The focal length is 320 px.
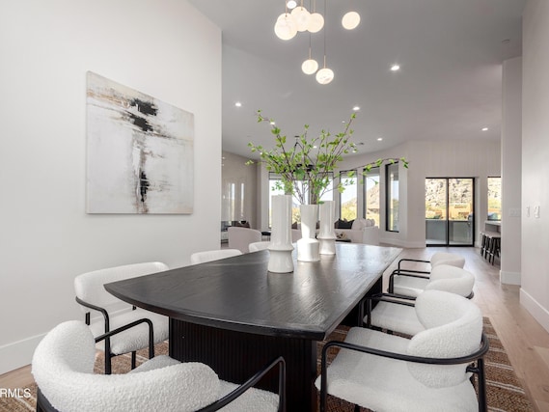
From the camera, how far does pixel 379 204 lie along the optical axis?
36.1 ft

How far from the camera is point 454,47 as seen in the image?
4.14 metres

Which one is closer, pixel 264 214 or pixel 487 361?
pixel 487 361

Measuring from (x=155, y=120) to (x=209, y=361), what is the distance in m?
2.30

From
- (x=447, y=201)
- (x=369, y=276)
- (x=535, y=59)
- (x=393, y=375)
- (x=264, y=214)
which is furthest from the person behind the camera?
(x=264, y=214)

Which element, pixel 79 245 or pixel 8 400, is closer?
pixel 8 400

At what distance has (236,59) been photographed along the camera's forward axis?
4.45 m

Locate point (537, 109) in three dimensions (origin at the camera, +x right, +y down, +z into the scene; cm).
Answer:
(245, -90, 299)

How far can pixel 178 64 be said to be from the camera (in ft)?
10.6

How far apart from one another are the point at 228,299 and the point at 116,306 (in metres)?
1.96

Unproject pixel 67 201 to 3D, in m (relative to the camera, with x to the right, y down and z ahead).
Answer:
(-1.48, -0.03, 2.24)

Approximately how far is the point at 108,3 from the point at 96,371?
9.06ft

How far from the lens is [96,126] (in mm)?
2424

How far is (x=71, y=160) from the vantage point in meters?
2.27

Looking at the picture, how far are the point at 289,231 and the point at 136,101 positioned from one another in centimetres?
203

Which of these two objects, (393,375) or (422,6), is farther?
(422,6)

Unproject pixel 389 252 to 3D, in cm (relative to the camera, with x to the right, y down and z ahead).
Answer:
(89, 36, 246)

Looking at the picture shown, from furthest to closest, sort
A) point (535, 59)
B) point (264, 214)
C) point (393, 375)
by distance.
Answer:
point (264, 214) → point (535, 59) → point (393, 375)

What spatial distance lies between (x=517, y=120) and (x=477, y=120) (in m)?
3.16

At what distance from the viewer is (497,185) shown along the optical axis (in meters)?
9.55

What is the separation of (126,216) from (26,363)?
119 cm

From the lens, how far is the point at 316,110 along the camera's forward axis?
6.60 m

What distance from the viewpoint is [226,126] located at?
7.71m
